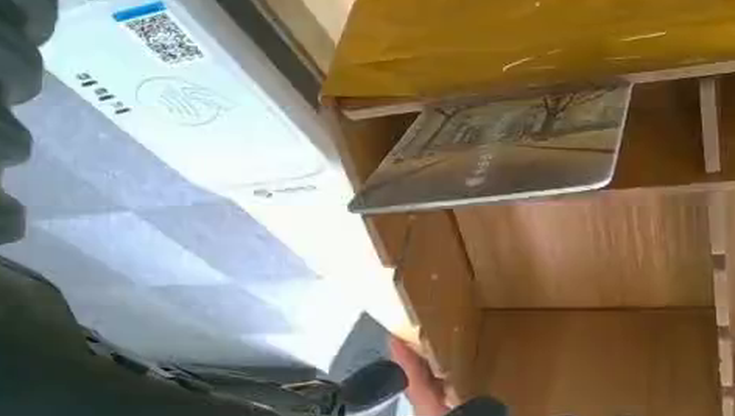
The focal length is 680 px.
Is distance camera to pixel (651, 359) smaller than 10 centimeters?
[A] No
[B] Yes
[A]

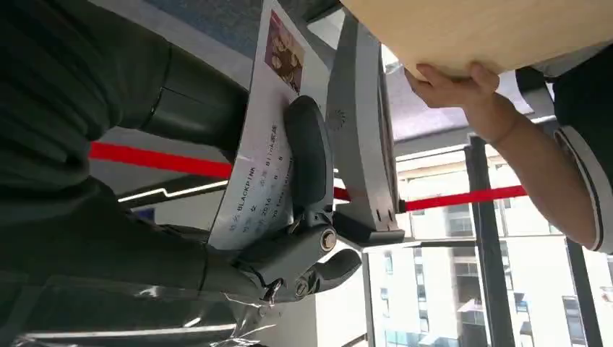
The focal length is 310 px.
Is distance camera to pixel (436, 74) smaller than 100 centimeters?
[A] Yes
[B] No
[A]

